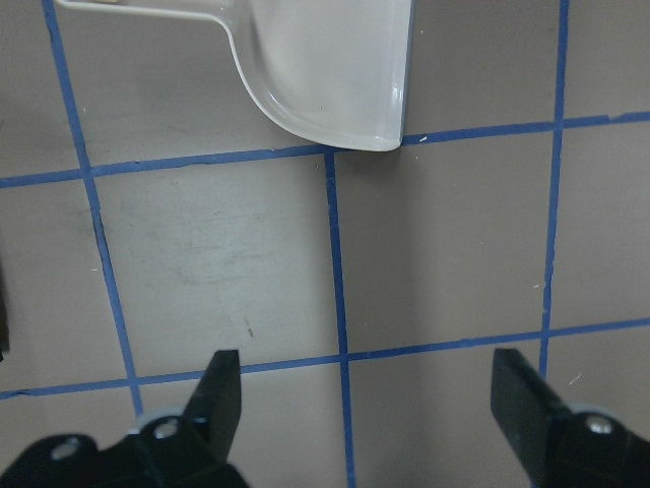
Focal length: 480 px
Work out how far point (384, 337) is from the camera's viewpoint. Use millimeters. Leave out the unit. 542
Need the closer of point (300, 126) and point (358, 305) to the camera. point (300, 126)
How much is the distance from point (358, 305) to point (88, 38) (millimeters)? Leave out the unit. 372
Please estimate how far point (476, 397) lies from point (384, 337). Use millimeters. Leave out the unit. 145
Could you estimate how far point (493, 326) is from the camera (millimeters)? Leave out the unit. 551
